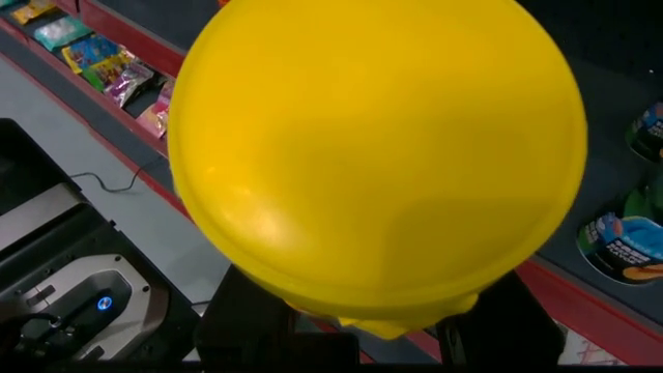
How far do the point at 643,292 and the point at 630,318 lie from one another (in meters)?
0.024

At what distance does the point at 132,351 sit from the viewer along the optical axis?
38.5cm

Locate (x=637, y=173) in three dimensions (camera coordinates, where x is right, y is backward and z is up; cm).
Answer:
(29.8, -33.5, 1.4)

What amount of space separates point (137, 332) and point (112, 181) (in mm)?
1229

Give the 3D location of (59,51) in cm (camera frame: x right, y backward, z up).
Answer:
(-84.4, -108.8, 42.9)

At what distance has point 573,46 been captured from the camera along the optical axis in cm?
43.5

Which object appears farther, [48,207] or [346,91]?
[48,207]

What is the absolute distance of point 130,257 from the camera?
448 millimetres

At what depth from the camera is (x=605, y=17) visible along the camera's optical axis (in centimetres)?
39.8

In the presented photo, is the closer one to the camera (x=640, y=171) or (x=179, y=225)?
(x=640, y=171)

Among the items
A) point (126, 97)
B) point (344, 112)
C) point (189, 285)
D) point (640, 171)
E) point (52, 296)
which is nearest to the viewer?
point (344, 112)

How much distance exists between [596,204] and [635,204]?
8.7 centimetres

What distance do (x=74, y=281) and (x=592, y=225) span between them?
21.70 inches

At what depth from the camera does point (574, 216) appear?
312mm

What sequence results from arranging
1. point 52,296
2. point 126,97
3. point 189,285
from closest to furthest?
point 52,296 < point 126,97 < point 189,285

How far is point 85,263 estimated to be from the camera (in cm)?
44.0

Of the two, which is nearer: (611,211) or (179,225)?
(611,211)

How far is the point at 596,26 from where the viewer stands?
1.340 ft

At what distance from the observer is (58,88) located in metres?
1.530

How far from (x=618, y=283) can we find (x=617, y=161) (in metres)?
0.136

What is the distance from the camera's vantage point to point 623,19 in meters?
0.390

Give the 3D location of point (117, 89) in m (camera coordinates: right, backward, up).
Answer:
(-0.607, -0.993, 0.282)

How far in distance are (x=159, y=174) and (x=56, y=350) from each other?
3.325ft
